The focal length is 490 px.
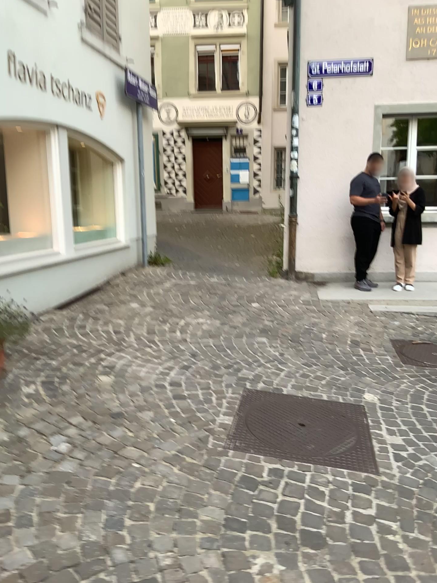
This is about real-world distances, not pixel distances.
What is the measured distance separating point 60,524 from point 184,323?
110 inches

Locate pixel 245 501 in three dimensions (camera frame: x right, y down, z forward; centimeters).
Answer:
(13, 97, 227)

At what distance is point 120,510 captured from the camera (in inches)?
84.0

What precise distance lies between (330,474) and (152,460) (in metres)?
0.92

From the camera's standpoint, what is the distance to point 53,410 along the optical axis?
9.71 ft

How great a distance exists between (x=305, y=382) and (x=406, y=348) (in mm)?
1352

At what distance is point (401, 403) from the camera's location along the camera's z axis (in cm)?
336

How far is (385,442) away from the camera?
9.34ft

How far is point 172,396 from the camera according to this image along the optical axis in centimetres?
323

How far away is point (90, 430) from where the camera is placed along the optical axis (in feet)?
9.05

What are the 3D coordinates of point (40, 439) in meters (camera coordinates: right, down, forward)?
(-0.96, 0.80, 2.64)

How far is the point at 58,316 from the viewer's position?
4.77 metres

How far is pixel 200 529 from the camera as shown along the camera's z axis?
6.79 ft

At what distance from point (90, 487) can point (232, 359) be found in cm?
182

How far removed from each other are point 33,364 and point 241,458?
181 cm

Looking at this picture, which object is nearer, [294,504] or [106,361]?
[294,504]

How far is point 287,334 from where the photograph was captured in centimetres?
458

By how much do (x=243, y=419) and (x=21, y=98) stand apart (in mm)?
3543

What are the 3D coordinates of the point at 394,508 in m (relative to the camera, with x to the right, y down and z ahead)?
(0.83, 1.02, 2.30)
